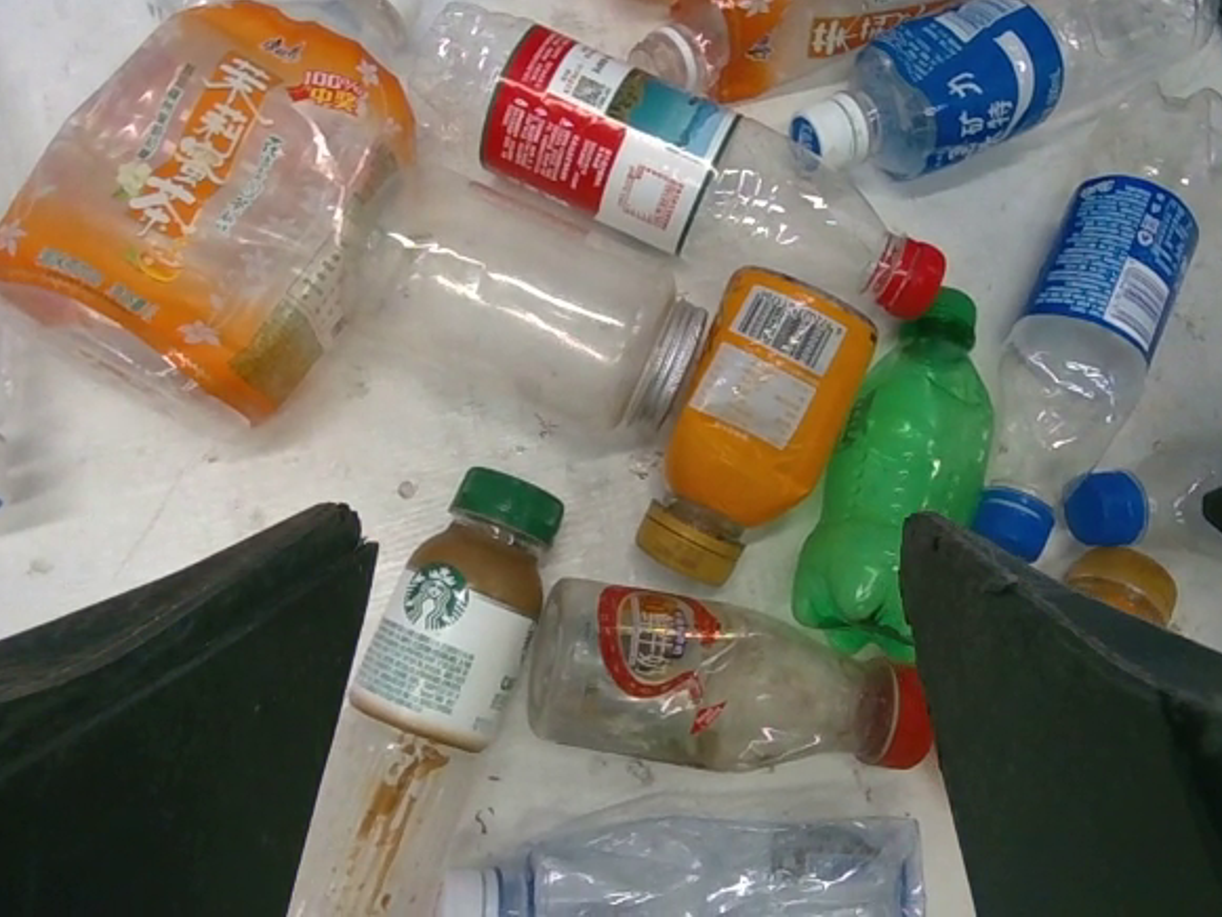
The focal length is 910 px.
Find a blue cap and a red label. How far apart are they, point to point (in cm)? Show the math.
Blue cap: pixel (1014, 518), depth: about 35.5 cm
Red label: pixel (550, 144), depth: about 35.5 cm
Difference in the image plane: about 23.3 cm
Depth difference = 35.5 - 35.5 = 0.0 cm
Straight-line distance = sqrt(difference in the image plane^2 + depth difference^2) = sqrt(23.3^2 + 0.0^2) = 23.3 cm
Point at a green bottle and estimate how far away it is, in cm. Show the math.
Pixel: (909, 459)
Opposite edges: (839, 444), (977, 502)
Size in the image = sqrt((977 - 839)^2 + (502 - 444)^2) = 150 px
Real size: about 5.9 cm
Distance from the camera = focal length * real size / size in the image = 910 * 5.9 / 150 = 35.8 cm
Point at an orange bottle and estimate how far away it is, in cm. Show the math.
Pixel: (791, 339)
Opposite edges: (703, 582), (812, 288)
Size in the image = sqrt((812 - 703)^2 + (582 - 288)^2) = 314 px
Real size: about 11.5 cm
Distance from the camera = focal length * real size / size in the image = 910 * 11.5 / 314 = 33.3 cm
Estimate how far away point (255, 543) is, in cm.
12.1
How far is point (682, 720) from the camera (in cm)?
31.1
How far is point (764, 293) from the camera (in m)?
0.329
